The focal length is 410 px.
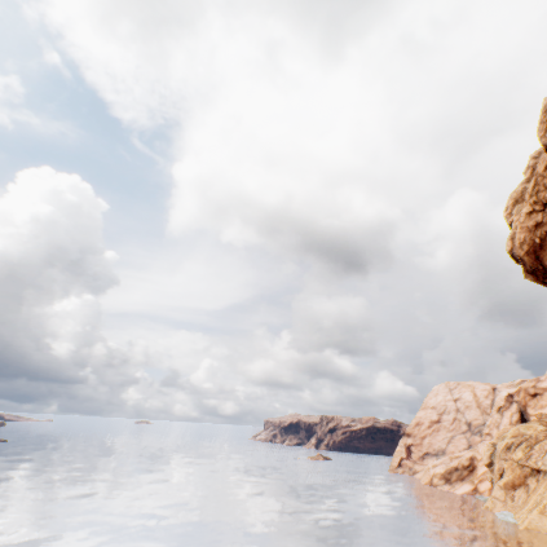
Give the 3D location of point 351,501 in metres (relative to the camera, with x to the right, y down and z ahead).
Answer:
(13.57, 40.07, 68.68)

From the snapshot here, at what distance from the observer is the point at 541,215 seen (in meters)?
23.8

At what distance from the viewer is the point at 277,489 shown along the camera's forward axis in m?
75.6

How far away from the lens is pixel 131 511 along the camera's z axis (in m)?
53.0

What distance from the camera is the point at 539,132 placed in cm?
2363

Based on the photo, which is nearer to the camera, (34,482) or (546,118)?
(546,118)

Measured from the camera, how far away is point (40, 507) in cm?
5235

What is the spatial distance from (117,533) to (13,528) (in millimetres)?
11103

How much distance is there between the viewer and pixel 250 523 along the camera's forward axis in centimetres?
5069

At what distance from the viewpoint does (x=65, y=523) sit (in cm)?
4598

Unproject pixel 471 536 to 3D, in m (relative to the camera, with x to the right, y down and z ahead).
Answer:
(25.86, 34.51, 50.79)

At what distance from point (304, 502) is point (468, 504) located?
31389mm

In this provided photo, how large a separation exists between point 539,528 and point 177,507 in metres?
51.8

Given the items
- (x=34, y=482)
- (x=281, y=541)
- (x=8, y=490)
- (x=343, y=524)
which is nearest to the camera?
(x=281, y=541)

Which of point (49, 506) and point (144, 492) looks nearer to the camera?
point (49, 506)

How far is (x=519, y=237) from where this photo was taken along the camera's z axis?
25.3 metres

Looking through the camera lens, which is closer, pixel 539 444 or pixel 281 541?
pixel 281 541

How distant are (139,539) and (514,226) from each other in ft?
149

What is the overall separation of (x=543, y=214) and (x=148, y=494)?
219 feet

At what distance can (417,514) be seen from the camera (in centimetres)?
6160

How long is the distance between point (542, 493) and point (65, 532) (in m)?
66.7

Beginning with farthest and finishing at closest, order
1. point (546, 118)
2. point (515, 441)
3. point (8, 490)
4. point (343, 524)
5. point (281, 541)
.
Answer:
1. point (515, 441)
2. point (8, 490)
3. point (343, 524)
4. point (281, 541)
5. point (546, 118)

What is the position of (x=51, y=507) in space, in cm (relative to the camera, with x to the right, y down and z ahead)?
(-2956, 3139, 5269)
